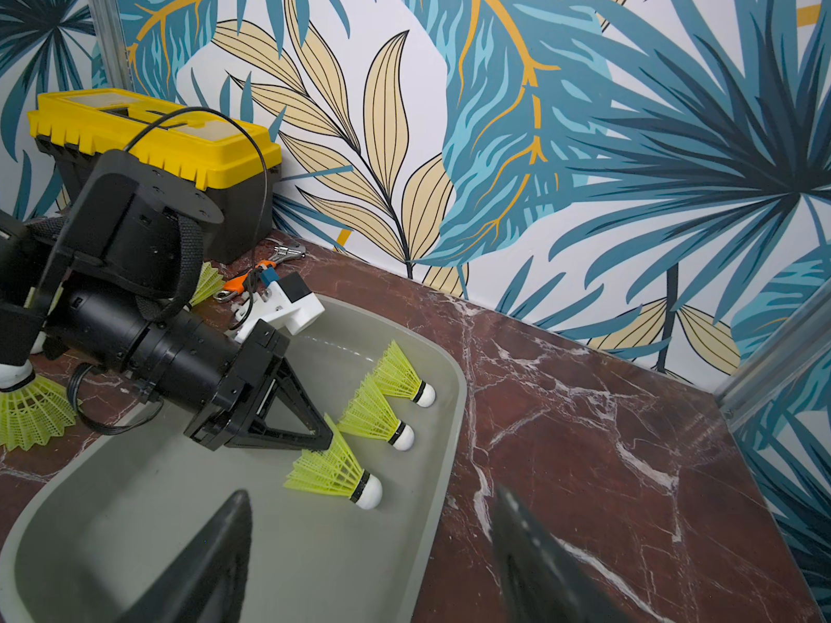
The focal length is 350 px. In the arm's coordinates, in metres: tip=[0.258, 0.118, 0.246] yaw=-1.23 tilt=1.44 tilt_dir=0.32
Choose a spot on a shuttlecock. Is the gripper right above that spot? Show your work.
Shuttlecock: at (338, 469)
Spot straight below the gripper: below the image
Offset right in the image ≈ 0.000 m
Offset up in the image ≈ 0.125 m
Image right, in the arm's axes = (cos(yaw), sin(yaw)) = (cos(-1.23), sin(-1.23)) = (0.334, -0.942)
Image up, in the arm's axes = (-sin(yaw), cos(yaw)) = (0.942, 0.334)
Move = offset right × image right + offset up × image up = 0.000 × (0.334, -0.942) + 0.125 × (0.942, 0.334) = (0.118, 0.042) m
New position = tip + move = (0.258, 0.118) + (0.118, 0.042) = (0.376, 0.160) m
Distance to move = √(0.118² + 0.042²) = 0.125 m
Lined up (within 0.02 m)? 0.125 ≥ 0.02, so no
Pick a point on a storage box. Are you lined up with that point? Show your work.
Storage box: at (453, 409)
Spot straight below the gripper: below the image
Offset right in the image ≈ 0.111 m
Offset up in the image ≈ 0.190 m
Image right, in the arm's axes = (cos(yaw), sin(yaw)) = (cos(-1.23), sin(-1.23)) = (0.334, -0.942)
Image up, in the arm's axes = (-sin(yaw), cos(yaw)) = (0.942, 0.334)
Move = offset right × image right + offset up × image up = 0.111 × (0.334, -0.942) + 0.190 × (0.942, 0.334) = (0.216, -0.041) m
New position = tip + move = (0.258, 0.118) + (0.216, -0.041) = (0.474, 0.077) m
Distance to move = √(0.216² + (-0.041)²) = 0.220 m
Lined up (within 0.02 m)? 0.220 ≥ 0.02, so no
